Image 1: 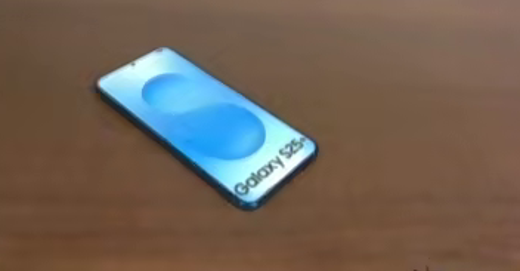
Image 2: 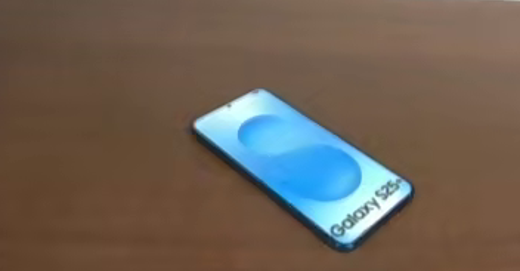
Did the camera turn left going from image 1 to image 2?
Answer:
yes
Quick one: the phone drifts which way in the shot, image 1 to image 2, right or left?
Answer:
right
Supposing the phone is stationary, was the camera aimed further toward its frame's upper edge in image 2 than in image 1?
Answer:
yes
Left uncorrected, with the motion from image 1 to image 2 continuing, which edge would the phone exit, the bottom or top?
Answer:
bottom
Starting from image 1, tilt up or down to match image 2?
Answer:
up
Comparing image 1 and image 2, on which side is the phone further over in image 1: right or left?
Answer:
left
